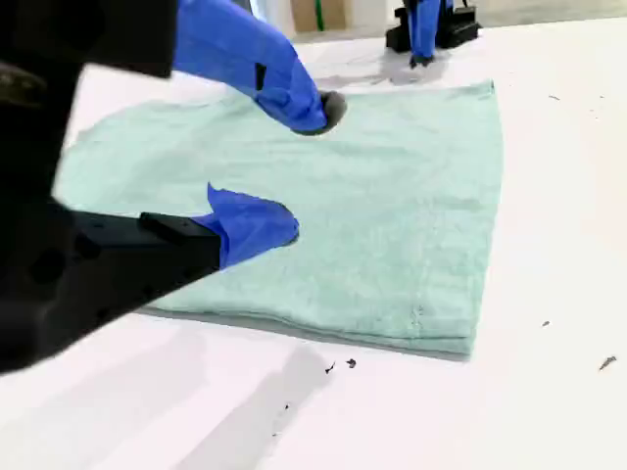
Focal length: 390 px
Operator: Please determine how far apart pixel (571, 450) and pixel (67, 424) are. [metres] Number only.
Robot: 0.243
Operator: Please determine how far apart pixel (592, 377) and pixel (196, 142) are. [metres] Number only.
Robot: 0.389
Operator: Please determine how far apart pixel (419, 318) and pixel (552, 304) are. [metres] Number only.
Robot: 0.072
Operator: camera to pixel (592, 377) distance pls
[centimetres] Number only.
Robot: 17.8
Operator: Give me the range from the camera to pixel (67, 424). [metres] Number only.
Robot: 0.204
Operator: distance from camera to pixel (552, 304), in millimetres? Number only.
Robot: 209
